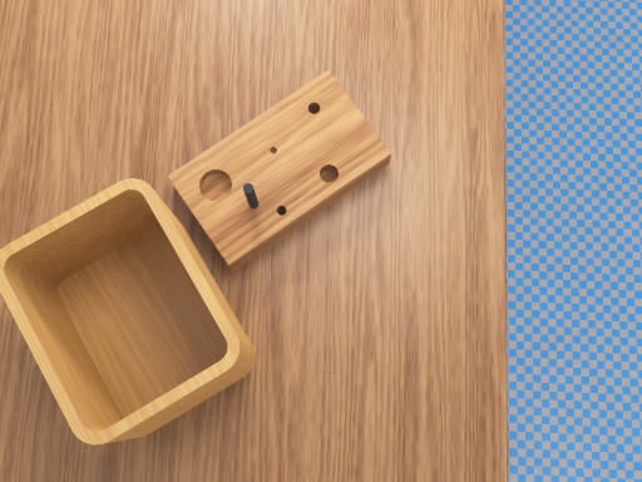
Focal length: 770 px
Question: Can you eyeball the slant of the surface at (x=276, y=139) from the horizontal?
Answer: Roughly 0 deg

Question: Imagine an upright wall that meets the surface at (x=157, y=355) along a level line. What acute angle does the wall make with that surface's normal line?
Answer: Roughly 0 deg

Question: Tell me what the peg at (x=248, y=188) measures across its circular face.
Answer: Roughly 0.8 centimetres

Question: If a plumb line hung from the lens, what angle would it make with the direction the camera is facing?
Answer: Roughly 12 deg

